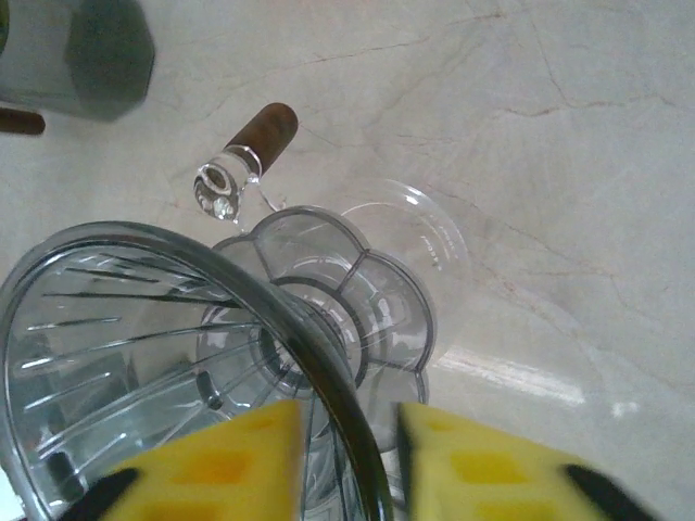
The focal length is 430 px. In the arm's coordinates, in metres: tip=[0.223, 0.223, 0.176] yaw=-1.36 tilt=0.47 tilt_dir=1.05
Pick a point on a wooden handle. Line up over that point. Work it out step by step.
Wooden handle: at (261, 132)
Spot straight below the gripper: (451, 281)
Error right in the picture ≈ -0.077 m
Error up in the picture ≈ 0.079 m
Picture right, in the arm's axes = (cos(yaw), sin(yaw)) = (cos(-1.36), sin(-1.36)) = (0.209, -0.978)
Picture up, in the arm's axes = (-sin(yaw), cos(yaw)) = (0.978, 0.209)
Move = error right · picture right + error up · picture up = -0.077 · (0.209, -0.978) + 0.079 · (0.978, 0.209) = (0.061, 0.092) m
Goal = tip + move = (0.223, 0.223) + (0.061, 0.092) = (0.284, 0.315) m
Distance to move = √(0.061² + 0.092²) = 0.110 m
Lined up before moving (within 0.02 m)? 0.110 ≥ 0.02, so no
